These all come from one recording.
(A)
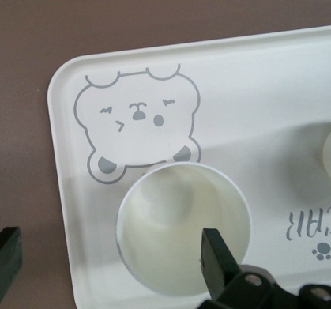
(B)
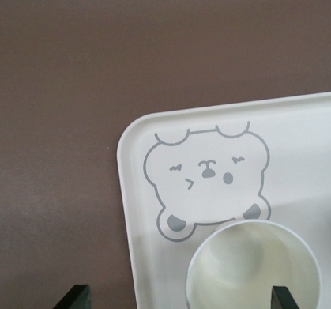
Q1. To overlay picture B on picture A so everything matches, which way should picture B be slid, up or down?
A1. up

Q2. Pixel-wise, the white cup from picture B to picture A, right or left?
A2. left

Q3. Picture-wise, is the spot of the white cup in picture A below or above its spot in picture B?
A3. above

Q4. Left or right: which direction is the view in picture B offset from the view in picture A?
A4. left

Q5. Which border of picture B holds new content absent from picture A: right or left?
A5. left

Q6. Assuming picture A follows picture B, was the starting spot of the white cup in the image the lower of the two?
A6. yes

